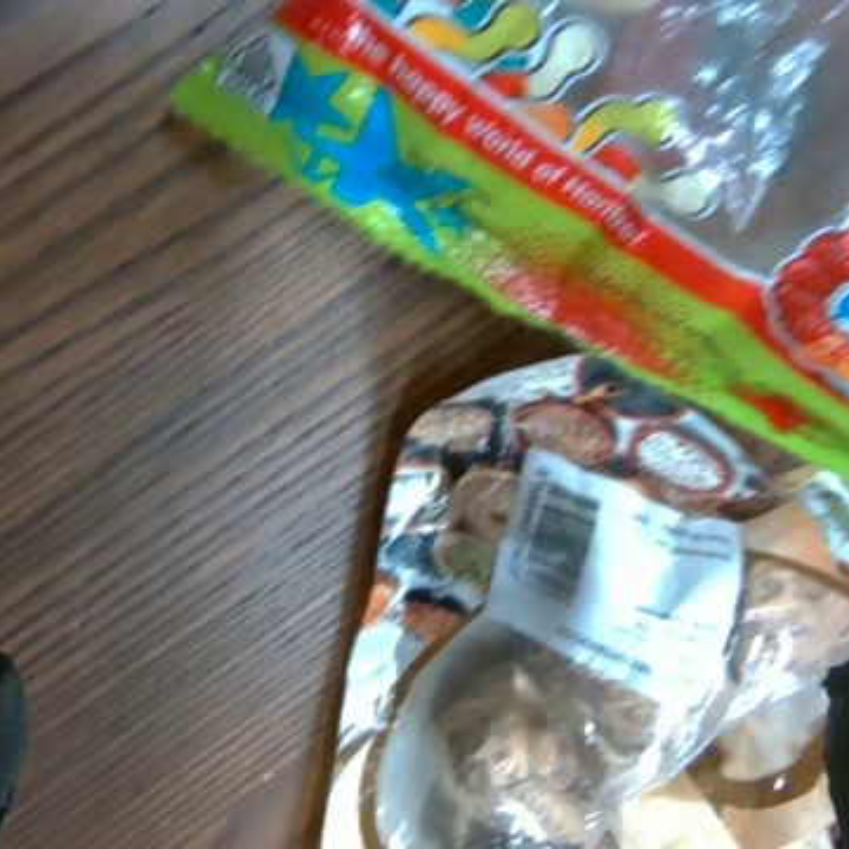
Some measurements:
Q1. Is the barcode at x=564, y=522 on the gripper's right or left side?
A1. Right

Q2. The candy bag at x=741, y=185: how do the jaws need to move on all three axes to get there?
A2. Right 46mm, then up 56mm, then forward 39mm

Q3. Side offset from my fingertips to the white printed label at x=621, y=569?
A3. Right 41mm

Q4. 100mm forward along the gripper axis — would that still leave it short of the barcode at x=564, y=522?
A4. No

